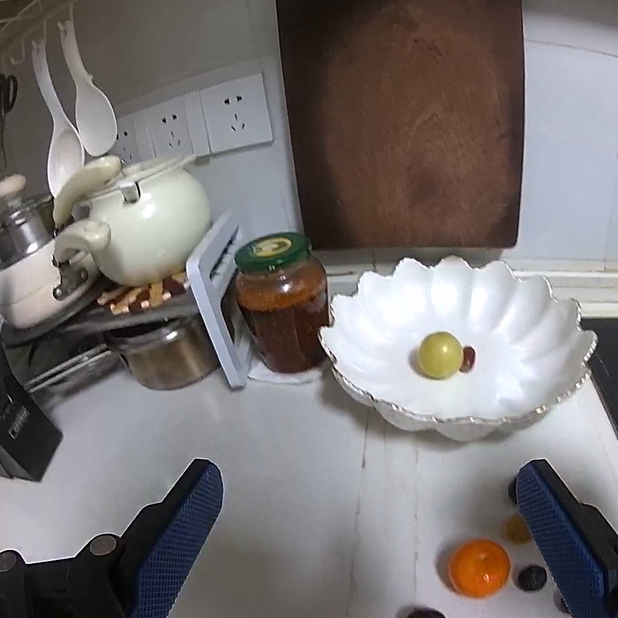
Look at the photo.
If a vertical crop line were drawn between the green-lidded jar and the green round fruit at (439, 356), which side, left or right, should you keep to retain the green round fruit at (439, 356)?
a. right b. left
a
If a vertical crop line were drawn between the green-lidded jar and the green round fruit at (439, 356), which side, left or right, should you keep to retain the green round fruit at (439, 356)?
a. right b. left
a
